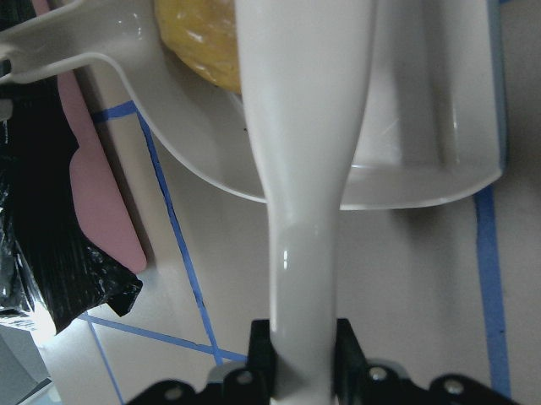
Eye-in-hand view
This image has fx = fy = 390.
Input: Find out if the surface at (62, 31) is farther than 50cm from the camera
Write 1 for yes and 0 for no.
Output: 0
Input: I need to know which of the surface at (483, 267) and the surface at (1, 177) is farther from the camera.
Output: the surface at (1, 177)
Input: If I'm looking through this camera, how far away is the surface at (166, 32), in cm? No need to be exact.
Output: ~20cm
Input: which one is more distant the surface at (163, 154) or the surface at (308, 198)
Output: the surface at (163, 154)
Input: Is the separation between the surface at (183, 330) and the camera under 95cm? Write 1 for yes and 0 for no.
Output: 1
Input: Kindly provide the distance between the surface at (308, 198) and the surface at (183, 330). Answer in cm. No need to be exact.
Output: ~31cm
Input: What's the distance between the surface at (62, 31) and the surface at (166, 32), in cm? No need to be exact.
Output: ~6cm
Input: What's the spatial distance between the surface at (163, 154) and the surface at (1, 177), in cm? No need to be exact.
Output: ~11cm
